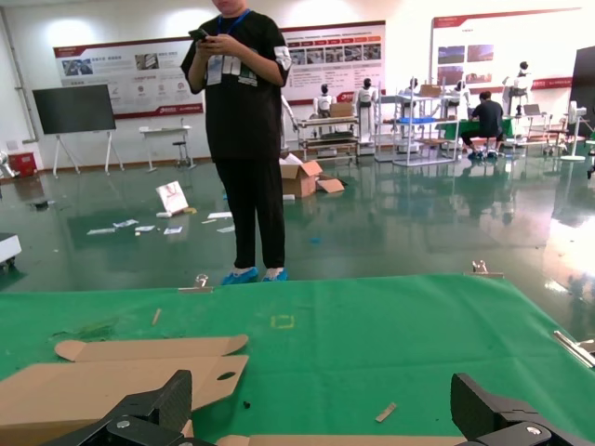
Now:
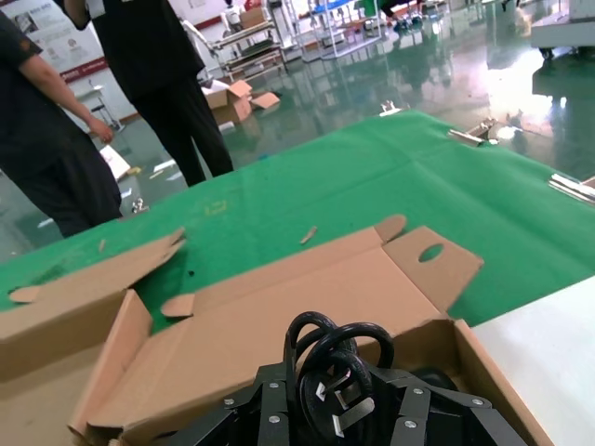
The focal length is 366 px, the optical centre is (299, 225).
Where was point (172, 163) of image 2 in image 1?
[227, 216]
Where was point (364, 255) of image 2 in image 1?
out of view
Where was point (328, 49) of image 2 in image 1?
[401, 156]
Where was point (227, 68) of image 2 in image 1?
[304, 144]
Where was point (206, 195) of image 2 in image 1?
[274, 300]
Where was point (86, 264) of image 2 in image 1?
[137, 335]
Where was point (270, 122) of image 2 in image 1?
[328, 205]
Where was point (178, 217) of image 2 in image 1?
[240, 317]
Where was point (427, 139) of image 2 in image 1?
[527, 331]
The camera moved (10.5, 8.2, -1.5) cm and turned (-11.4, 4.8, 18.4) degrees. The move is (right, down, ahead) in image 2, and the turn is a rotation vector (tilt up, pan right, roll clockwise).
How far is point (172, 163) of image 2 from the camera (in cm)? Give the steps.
In image 1: (227, 216)
Lens distortion: small
With the camera's turn undone = (227, 216) rotated by (11.4, -4.8, -18.4) degrees = (182, 172)
Disparity in x = 182 - 172 = 10 px
Pixels from centre = 182 - 299 = -117 px
Depth = (focal length × move right - pixels from centre × move ahead) / disparity = (366 × 10.5 - (-117) × (-1.5)) / 10 = (3843 - 175.5) / 10 = 3667.5 / 10 = 366.8 cm
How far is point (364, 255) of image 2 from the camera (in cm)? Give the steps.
In image 1: out of view, so can't triangulate
Depth ≈ 39.2 cm
